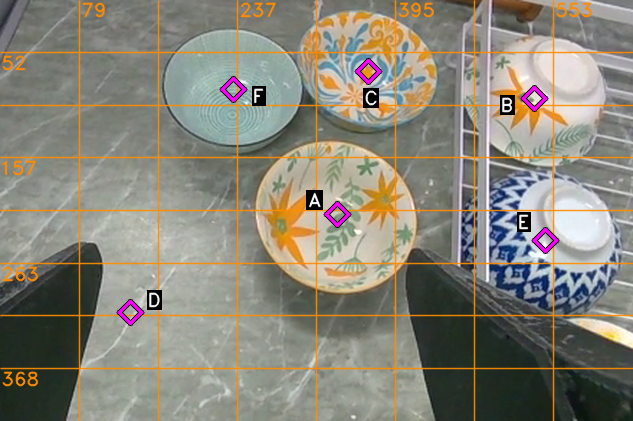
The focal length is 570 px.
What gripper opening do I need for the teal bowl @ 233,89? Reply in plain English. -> The width of the teal bowl @ 233,89 is 0.112 m.
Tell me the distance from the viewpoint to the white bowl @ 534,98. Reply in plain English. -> The distance between the lens and the white bowl @ 534,98 is 0.433 m.
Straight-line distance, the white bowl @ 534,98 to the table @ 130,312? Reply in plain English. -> The actual distance between the white bowl @ 534,98 and the table @ 130,312 is close to 0.351 m.
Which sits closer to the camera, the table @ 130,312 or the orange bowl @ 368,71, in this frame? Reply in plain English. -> Measured from the camera, the closer of the table @ 130,312 and the orange bowl @ 368,71 is the table.
